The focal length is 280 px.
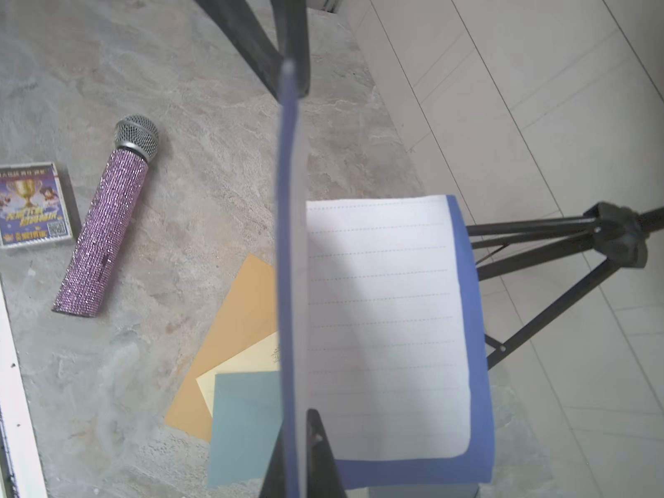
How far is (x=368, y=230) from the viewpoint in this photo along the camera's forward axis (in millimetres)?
160

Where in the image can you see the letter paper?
(382, 323)

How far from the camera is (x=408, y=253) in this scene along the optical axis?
0.16m

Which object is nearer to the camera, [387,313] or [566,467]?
[387,313]

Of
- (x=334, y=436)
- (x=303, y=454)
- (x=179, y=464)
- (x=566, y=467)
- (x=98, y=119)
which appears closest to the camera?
(x=303, y=454)

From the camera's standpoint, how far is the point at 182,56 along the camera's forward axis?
449mm

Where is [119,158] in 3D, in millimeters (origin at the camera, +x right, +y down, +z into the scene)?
(-249, -99, 303)

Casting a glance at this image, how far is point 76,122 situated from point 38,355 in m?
0.27

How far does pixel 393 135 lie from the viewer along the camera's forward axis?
68.9 cm

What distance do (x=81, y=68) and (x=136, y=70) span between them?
0.227 feet

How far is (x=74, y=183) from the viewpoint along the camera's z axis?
304mm

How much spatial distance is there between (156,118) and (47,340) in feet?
1.00

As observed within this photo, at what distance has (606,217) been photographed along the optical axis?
0.987ft

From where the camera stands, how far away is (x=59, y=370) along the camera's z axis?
246 millimetres

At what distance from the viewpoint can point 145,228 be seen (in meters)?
0.33

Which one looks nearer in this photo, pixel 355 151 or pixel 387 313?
pixel 387 313

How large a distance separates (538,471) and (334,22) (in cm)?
100.5

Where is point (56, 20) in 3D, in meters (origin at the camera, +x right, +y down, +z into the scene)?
(-0.384, -0.297, 0.359)
